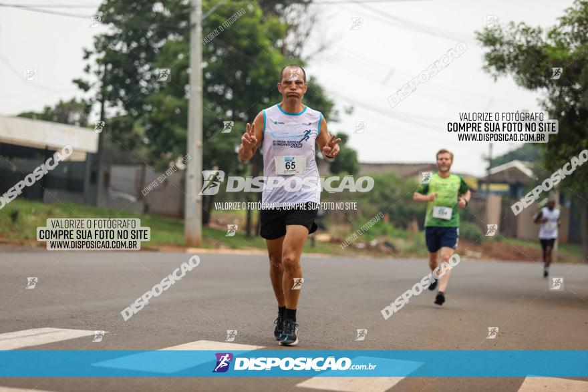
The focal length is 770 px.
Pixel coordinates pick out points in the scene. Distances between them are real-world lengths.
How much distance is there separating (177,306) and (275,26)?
2348 cm

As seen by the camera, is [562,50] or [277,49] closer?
[562,50]

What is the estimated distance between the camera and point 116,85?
31438mm

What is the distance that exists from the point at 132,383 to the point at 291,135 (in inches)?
105

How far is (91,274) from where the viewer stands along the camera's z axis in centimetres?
1205

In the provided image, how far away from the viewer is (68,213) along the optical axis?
2450cm

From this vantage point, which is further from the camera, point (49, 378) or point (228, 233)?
point (228, 233)

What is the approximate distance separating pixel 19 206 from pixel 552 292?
1469 cm

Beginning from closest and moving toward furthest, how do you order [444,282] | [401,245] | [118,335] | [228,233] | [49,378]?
[49,378] → [118,335] → [444,282] → [228,233] → [401,245]

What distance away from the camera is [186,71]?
94.5ft

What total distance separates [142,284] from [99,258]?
5312mm

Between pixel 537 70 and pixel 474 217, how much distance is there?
3247 centimetres

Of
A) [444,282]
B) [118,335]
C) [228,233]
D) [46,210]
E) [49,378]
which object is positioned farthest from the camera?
[46,210]

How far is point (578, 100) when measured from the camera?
11969 mm

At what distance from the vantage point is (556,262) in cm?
3631

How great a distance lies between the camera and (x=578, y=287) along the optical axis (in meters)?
16.3

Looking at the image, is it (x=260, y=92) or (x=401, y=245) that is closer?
(x=260, y=92)

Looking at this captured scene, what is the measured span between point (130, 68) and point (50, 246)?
56.9ft

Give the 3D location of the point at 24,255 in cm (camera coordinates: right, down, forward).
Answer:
(-532, 117, 1519)

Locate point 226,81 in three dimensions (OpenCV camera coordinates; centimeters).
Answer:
(-266, -448, 3019)

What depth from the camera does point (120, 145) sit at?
35875mm

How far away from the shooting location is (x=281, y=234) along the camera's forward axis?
21.5 feet

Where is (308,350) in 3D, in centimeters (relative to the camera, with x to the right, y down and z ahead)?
(11, 121, 600)
